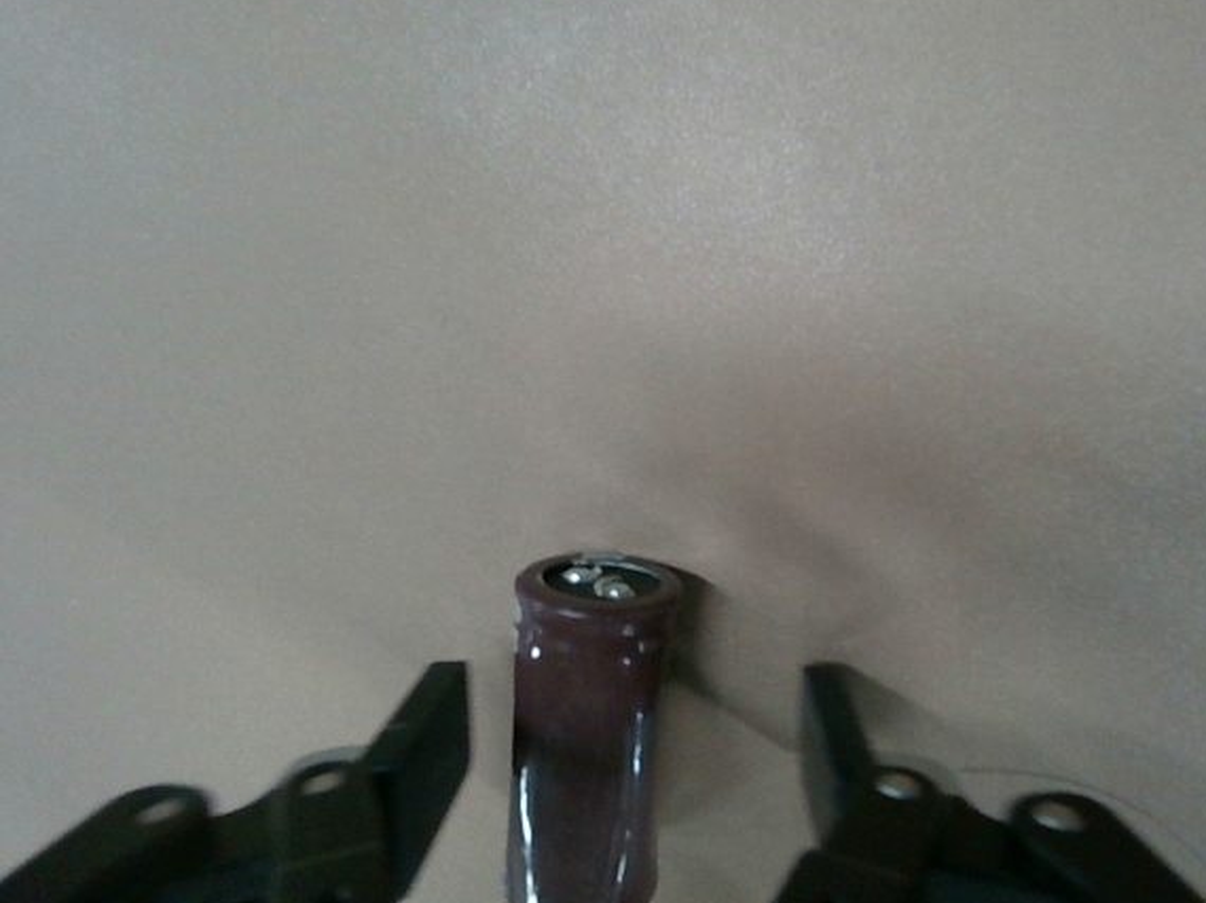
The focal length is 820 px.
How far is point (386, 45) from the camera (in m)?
0.159
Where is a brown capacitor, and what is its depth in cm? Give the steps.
Position in the image: (595, 728)
Edge pixels: (512, 734), (656, 738)
Apparent size = √((656 − 512)² + (738 − 734)²) = 144 px
Actual size ≈ 2.5 cm
Depth = focal length × actual size / apparent size = 820 × 2.5 / 144 = 14.2 cm
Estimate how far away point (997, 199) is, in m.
0.134
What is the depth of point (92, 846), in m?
0.098
